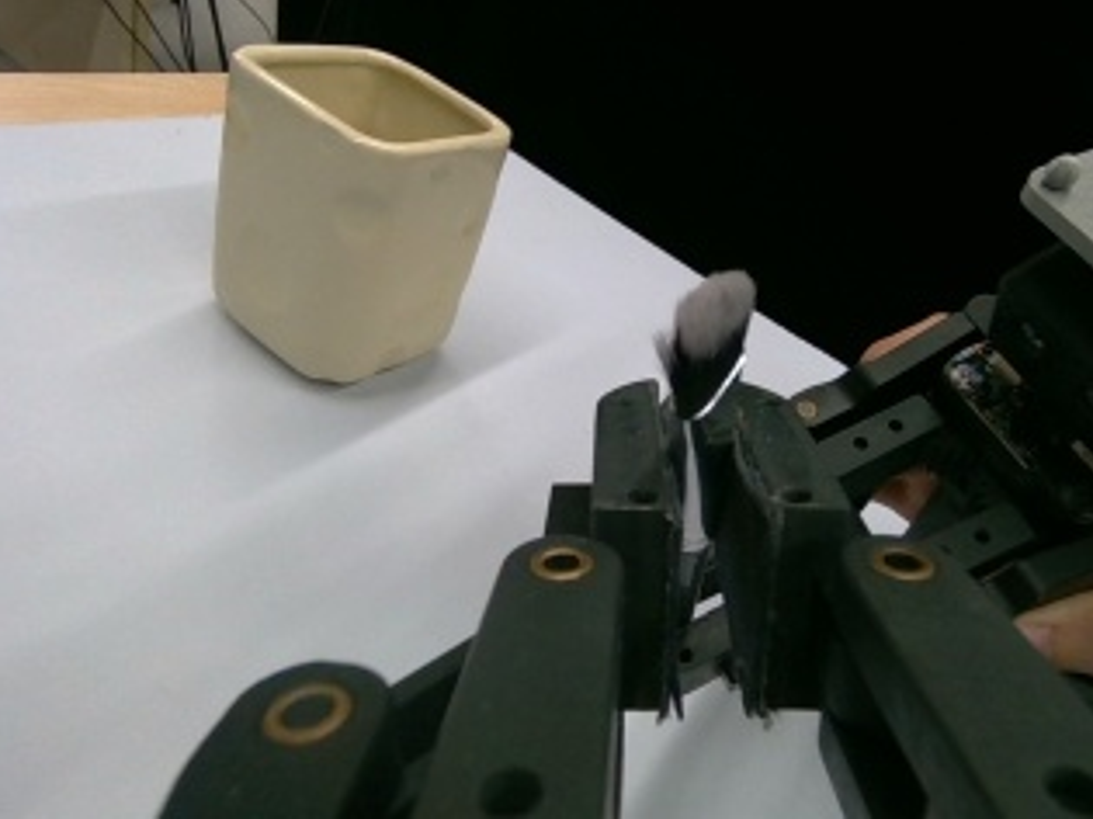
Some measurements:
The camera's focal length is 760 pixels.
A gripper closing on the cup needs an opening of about 98 millimeters.
